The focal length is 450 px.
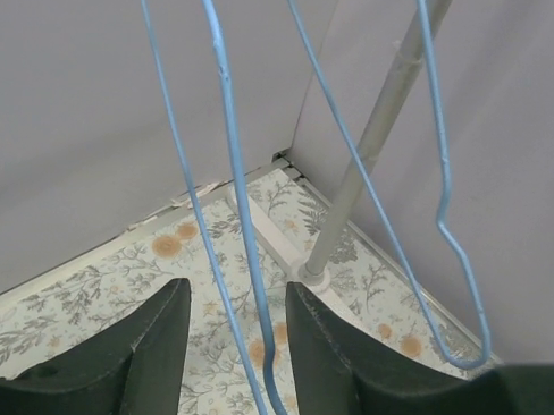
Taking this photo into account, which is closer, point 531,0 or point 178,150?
point 531,0

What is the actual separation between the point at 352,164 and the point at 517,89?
215mm

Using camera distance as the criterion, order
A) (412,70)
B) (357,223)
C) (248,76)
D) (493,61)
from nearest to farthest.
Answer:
(412,70)
(493,61)
(248,76)
(357,223)

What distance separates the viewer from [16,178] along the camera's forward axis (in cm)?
45.2

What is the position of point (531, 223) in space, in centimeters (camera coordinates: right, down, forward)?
(30.5, 2.1, 55.7)

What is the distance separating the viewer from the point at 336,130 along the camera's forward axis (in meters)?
0.727

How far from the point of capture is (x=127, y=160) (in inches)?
21.88

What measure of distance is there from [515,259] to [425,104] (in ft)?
0.752

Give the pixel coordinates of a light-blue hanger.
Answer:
[228, 130]

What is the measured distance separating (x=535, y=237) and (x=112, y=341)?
1.920ft

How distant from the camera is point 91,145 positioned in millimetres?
498

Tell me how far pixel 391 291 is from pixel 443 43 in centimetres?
33.4

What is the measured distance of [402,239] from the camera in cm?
71.2

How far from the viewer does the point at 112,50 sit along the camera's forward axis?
1.444ft

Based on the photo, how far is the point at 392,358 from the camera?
0.269 ft

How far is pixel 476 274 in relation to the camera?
0.638 metres

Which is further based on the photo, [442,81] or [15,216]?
[442,81]

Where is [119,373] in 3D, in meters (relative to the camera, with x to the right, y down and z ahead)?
(-0.026, 0.028, 0.070)
